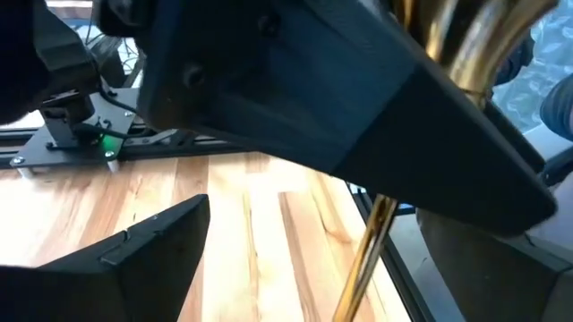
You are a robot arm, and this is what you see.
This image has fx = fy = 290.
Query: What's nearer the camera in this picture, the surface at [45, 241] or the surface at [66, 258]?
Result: Pretty sure it's the surface at [66, 258].
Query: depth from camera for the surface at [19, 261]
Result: Approximately 11.3 inches.
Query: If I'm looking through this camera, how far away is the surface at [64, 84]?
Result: Roughly 13.1 inches.
